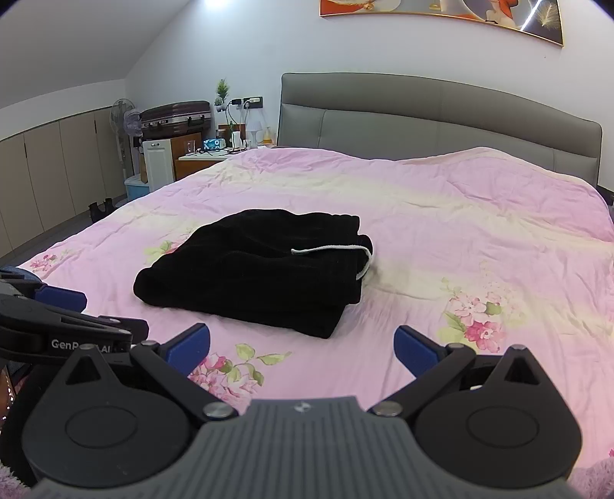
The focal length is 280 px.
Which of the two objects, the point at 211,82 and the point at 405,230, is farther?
the point at 211,82

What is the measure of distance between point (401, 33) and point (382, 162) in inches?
36.42

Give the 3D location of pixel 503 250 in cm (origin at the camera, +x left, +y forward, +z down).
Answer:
(-47.7, 56.0, -1.9)

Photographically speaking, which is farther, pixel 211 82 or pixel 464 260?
pixel 211 82

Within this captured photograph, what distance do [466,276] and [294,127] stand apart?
4.537 ft

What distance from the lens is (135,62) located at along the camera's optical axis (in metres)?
2.087

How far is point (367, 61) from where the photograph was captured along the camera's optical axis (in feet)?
4.468

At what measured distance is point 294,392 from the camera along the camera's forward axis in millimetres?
293

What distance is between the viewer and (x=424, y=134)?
48.46 inches

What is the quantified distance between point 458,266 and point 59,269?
2.795 ft

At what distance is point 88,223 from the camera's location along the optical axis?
91.97 inches

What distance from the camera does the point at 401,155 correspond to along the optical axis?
1.285 metres

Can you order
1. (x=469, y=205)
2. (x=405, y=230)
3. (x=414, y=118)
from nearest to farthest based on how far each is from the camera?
(x=405, y=230)
(x=469, y=205)
(x=414, y=118)

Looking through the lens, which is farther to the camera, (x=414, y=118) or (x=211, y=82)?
(x=211, y=82)

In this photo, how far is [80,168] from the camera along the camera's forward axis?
217.6cm

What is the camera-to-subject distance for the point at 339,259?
0.401 m

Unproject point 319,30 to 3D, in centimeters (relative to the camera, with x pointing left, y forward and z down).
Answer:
(-10.9, 138.9, -143.8)

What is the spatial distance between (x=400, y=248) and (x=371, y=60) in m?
1.384

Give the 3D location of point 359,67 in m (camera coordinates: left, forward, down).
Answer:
(-0.339, 1.400, -1.122)

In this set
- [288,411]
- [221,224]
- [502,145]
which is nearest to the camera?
[288,411]

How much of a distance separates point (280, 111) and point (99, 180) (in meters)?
2.182

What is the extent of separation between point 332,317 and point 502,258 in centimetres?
44.3

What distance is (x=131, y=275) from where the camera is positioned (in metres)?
0.471
